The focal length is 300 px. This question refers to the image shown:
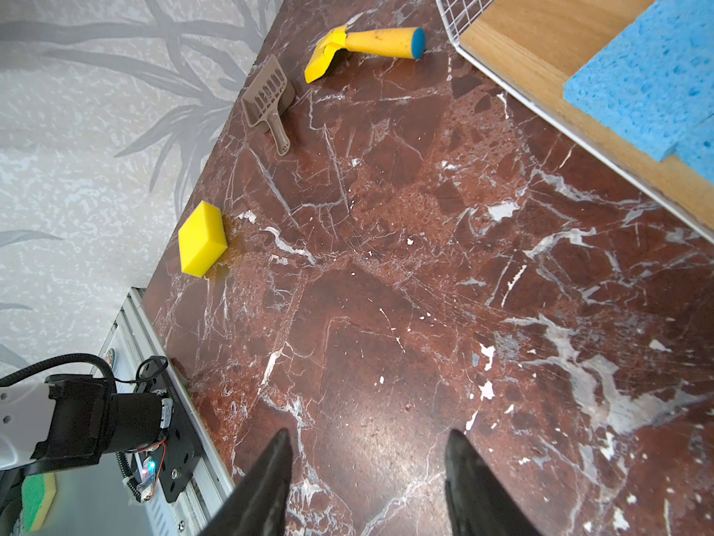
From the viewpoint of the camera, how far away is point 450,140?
0.276m

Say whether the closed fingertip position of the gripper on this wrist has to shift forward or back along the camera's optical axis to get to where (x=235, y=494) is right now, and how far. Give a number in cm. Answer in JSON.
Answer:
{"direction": "back", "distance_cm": 2.5}

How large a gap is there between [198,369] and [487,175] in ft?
1.348

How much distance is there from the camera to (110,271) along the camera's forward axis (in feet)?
1.960

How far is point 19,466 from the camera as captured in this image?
0.875 ft

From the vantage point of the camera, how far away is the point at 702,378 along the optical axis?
149mm

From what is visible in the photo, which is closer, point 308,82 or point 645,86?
point 645,86

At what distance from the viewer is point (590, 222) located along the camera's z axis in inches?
7.68

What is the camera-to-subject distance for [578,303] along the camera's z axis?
0.187 meters

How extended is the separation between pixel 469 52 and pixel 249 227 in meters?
0.328

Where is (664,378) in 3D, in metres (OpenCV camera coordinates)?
(0.164, 0.055, 0.157)

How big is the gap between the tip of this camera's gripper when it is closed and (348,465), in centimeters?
18.5

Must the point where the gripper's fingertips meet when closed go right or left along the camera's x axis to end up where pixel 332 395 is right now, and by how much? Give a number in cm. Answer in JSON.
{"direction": "left", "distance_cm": 2.4}

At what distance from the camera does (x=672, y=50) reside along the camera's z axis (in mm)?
171

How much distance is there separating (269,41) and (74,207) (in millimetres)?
439

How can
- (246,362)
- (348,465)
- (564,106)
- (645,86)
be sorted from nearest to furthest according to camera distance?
(645,86)
(564,106)
(348,465)
(246,362)

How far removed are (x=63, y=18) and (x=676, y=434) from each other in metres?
0.788

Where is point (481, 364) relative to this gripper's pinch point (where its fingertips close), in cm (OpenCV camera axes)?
(8.7, 1.3, 11.6)

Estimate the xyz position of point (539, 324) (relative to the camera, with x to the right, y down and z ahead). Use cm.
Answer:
(12.1, 3.5, 19.7)

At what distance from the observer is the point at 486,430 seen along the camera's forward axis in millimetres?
198

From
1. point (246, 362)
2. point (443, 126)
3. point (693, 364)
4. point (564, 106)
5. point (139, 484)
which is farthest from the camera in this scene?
point (139, 484)

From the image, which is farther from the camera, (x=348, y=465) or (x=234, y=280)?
(x=234, y=280)

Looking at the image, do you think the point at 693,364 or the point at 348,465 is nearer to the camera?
the point at 693,364

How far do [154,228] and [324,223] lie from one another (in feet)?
1.525

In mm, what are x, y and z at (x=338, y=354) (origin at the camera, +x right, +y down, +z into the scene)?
(-17, 76, 284)

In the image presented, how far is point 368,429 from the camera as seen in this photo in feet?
0.809

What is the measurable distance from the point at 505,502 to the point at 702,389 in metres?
0.166
